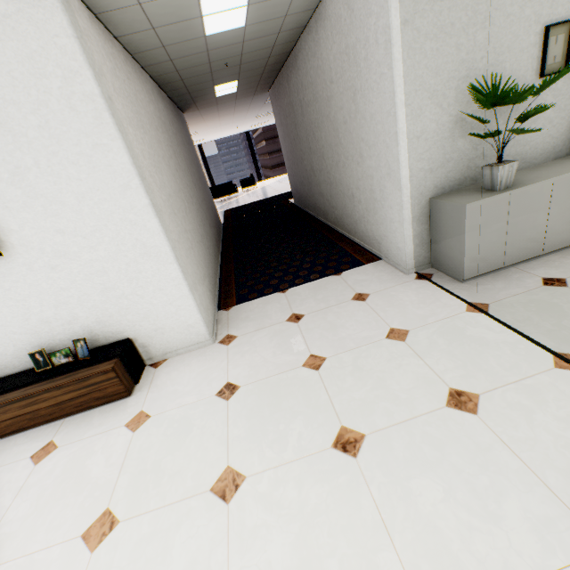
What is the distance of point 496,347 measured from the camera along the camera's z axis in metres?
2.05

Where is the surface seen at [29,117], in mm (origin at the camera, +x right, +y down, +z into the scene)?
(-1822, -1199, 2035)

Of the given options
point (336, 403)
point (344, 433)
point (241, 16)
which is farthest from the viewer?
point (241, 16)

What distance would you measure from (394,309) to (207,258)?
2.74 m

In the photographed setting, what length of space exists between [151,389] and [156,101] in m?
3.89

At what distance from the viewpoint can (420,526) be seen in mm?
1279

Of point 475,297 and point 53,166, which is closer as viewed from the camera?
point 53,166

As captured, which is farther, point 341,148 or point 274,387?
point 341,148

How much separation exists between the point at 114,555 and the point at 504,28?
4.70 m

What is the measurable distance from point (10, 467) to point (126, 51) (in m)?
4.17

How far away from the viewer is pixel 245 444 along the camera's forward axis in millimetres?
1863

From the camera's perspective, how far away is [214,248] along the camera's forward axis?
5.23m

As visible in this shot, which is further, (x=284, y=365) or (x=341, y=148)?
(x=341, y=148)

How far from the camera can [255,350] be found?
2734mm

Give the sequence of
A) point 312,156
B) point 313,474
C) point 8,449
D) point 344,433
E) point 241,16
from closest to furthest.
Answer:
point 313,474 → point 344,433 → point 8,449 → point 241,16 → point 312,156

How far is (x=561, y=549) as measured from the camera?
43.9 inches

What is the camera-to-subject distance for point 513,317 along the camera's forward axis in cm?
228

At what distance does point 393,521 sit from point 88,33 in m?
3.69

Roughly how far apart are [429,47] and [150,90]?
3480 millimetres

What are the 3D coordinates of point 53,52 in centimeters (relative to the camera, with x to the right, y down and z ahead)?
(-156, -157, 193)

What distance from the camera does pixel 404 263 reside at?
3277mm

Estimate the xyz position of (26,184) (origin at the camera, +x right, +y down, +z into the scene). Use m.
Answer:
(-1.98, -0.77, 2.19)

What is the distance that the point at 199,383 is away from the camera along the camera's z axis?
251 cm
